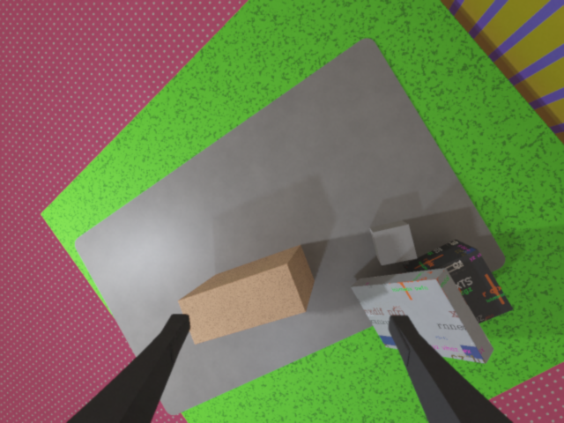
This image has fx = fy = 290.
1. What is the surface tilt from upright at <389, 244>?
90°.
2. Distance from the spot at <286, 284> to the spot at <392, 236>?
0.170 metres.
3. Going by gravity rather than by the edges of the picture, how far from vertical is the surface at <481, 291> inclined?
90°.
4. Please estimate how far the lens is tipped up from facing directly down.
13°.
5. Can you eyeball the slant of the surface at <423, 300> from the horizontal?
46°.
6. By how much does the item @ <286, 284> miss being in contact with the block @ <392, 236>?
0.113 metres.
